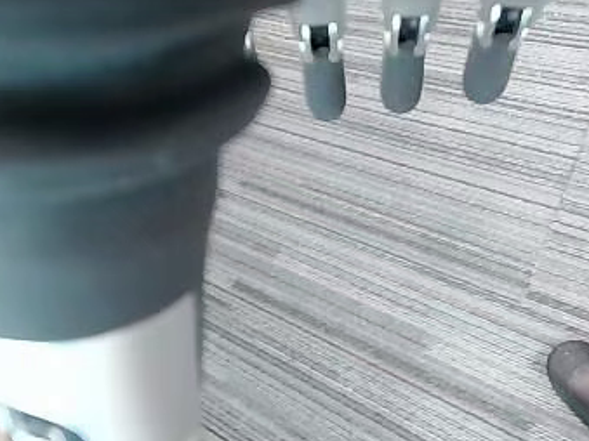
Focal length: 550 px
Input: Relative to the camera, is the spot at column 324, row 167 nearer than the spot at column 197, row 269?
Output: No.
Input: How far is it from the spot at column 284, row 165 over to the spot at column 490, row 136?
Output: Approx. 0.254 m.
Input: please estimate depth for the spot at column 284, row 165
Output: Approx. 0.718 m.
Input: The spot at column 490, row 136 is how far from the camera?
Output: Approx. 0.615 m.
